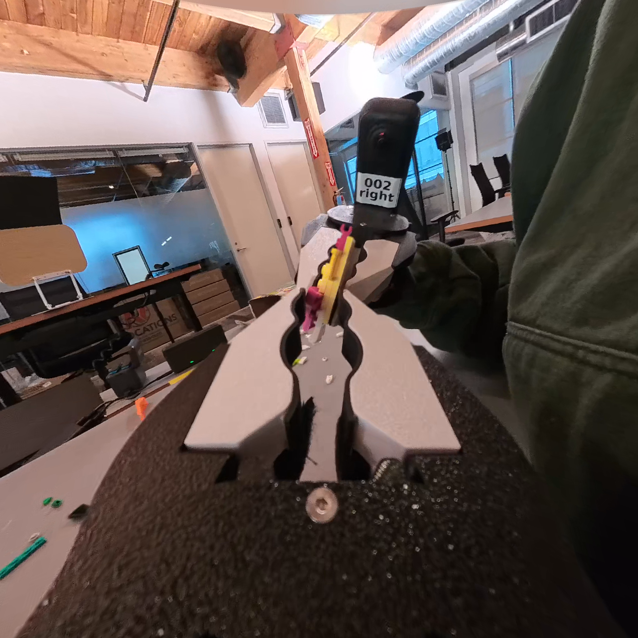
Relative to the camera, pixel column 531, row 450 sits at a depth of 0.132 m.
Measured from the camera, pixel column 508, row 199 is 2.123 m away.
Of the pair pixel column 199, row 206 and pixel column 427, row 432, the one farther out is pixel column 199, row 206.
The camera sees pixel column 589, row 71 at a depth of 0.134 m.
